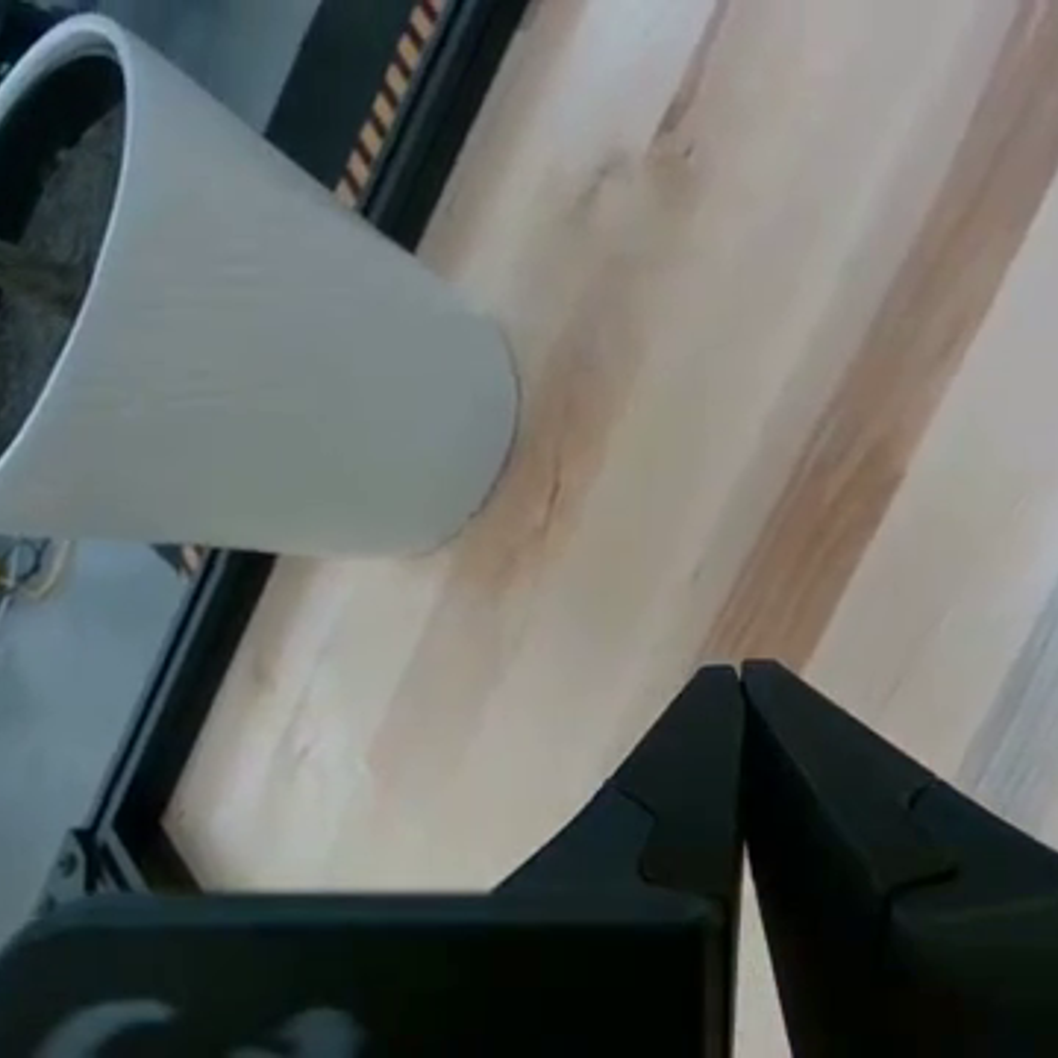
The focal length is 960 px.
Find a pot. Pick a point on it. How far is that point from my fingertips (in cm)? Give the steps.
Where the fingertips would meet: pixel (731, 704), depth ≈ 11.0 cm
Pot: pixel (271, 412), depth ≈ 23.5 cm
Forward = object depth - fingertip depth = 23.5 - 11.0 = 12.5 cm
Right of the fingertips ≈ -10.2 cm
Down from the fingertips ≈ -5.0 cm
Straight-line distance = √(forward² + right² + down²) = √(12.5² + (-10.2)² + (-5.0)²) = 16.9 cm
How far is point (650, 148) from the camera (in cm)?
30.2
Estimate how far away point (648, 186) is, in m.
0.299
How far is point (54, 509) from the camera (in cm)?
21.7
